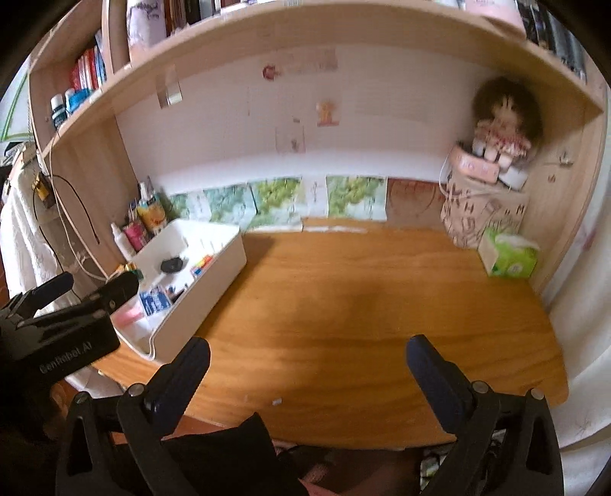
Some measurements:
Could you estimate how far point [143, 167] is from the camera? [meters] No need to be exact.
Around 0.58 meters.

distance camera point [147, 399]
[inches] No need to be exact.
Around 2 inches.

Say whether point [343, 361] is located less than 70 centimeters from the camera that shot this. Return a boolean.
True

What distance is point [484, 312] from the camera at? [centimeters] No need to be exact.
Around 36 centimeters.

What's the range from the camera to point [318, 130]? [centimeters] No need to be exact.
Around 48 centimeters.

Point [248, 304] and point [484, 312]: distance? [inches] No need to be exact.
Around 18 inches.

